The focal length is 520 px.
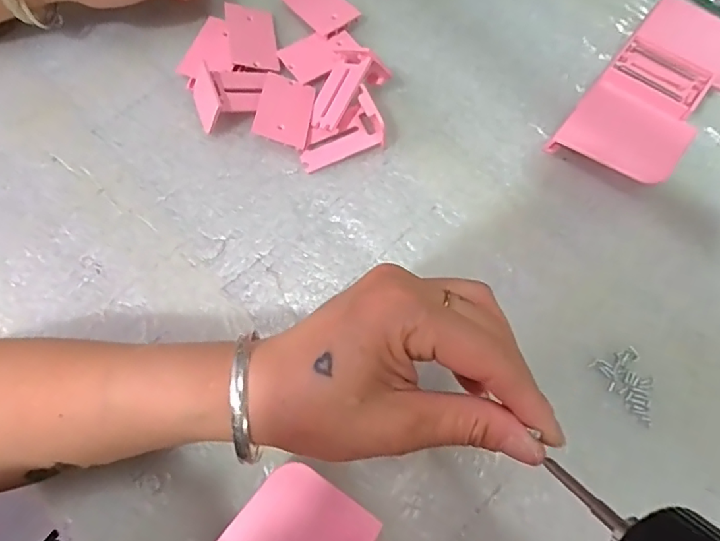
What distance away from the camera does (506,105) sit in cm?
37.9

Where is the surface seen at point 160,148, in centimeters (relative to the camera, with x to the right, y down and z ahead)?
(-13.7, -8.4, 34.4)

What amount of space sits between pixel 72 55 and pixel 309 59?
0.582ft

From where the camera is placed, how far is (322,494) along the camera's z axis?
0.877 feet

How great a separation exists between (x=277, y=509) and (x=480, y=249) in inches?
7.68

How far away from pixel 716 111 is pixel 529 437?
333 millimetres

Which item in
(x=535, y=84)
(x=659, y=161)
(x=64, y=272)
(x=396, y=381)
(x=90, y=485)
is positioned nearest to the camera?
(x=396, y=381)

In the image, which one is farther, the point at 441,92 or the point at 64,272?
the point at 441,92

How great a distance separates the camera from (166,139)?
1.138 ft

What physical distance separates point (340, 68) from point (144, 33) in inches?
6.39

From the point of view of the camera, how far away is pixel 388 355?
18.6 cm

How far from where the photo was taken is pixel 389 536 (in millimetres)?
281

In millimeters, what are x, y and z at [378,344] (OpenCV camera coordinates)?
(6, 26, 184)

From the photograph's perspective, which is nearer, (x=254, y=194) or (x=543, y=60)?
(x=254, y=194)

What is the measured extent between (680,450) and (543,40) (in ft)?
0.965

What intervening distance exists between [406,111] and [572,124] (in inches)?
4.41

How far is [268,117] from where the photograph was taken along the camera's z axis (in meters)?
0.341

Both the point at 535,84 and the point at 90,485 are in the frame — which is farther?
the point at 535,84

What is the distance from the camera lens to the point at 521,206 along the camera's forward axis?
1.159 feet

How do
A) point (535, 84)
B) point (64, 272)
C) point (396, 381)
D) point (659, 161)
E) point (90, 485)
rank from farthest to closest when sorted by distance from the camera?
1. point (535, 84)
2. point (659, 161)
3. point (64, 272)
4. point (90, 485)
5. point (396, 381)

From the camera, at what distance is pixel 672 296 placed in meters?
0.340

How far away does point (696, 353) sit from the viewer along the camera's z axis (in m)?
0.329

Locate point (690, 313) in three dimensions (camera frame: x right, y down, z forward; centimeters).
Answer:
(20.5, 2.6, 33.8)
